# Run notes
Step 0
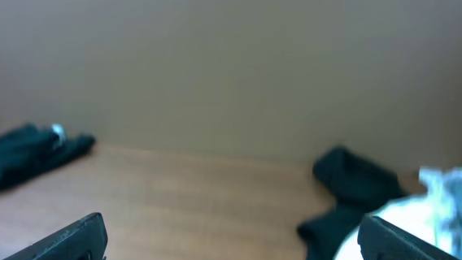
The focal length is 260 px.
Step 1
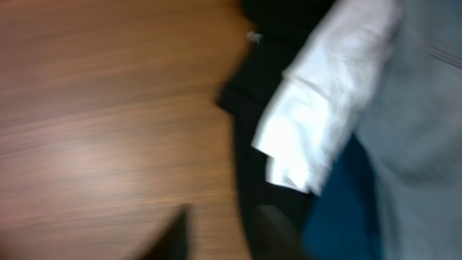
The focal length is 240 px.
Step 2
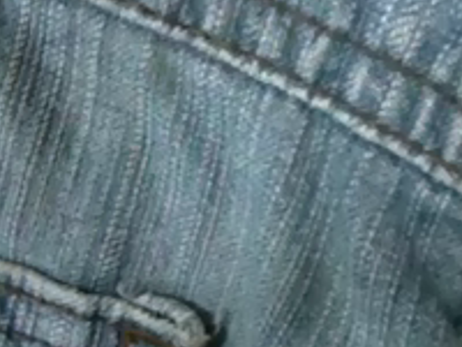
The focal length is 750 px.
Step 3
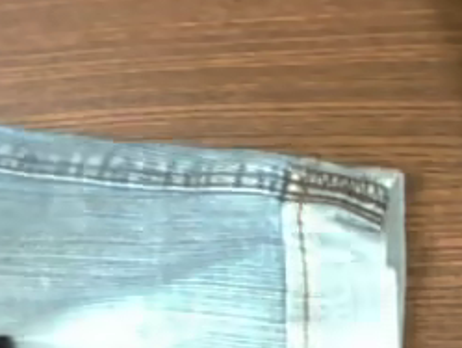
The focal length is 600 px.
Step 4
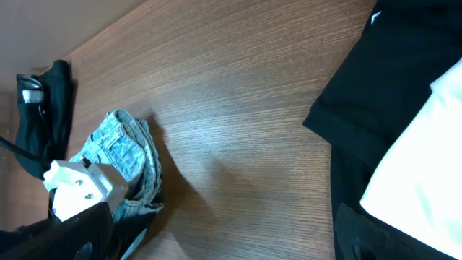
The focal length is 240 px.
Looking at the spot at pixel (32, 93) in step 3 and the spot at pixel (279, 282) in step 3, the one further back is the spot at pixel (32, 93) in step 3.
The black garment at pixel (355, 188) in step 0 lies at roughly 0.459 m from the camera.
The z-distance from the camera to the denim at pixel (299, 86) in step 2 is 0.078 m.
